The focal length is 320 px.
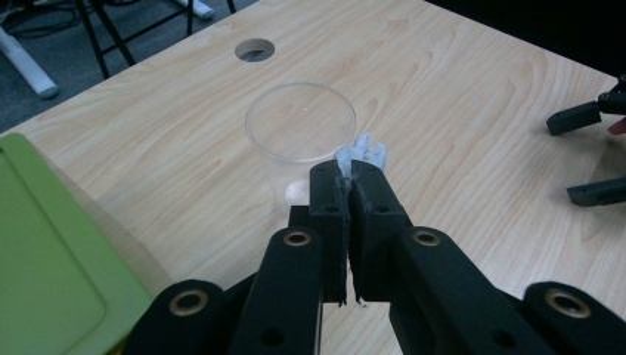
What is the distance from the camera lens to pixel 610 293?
235 mm

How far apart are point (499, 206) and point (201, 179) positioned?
26.5 cm

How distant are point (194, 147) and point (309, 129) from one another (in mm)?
131

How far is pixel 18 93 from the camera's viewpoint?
1288 millimetres

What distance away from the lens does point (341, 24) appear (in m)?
0.43

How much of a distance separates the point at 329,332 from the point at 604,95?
1.038 ft

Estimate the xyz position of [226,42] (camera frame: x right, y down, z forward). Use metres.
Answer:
(-0.112, -0.175, 0.414)

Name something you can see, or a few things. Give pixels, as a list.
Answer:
- clear plastic cup (300, 123)

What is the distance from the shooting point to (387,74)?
37.5 centimetres

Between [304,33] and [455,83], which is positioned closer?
[455,83]

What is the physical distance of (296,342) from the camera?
0.05 metres

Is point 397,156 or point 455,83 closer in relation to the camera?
point 397,156

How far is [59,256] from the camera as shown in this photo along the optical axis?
0.392 feet

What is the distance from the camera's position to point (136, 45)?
1.43 meters

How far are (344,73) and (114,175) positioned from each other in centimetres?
26.5

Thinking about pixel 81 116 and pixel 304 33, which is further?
pixel 304 33

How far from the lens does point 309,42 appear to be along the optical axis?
411mm

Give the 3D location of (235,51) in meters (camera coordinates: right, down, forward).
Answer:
(-0.099, -0.161, 0.405)
